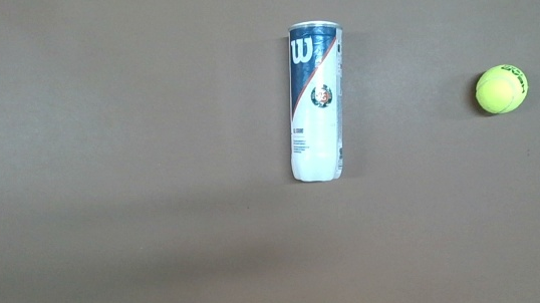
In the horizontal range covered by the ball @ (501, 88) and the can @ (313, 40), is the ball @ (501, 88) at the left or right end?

Right.

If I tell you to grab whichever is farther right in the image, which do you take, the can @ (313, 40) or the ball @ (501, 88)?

The ball.

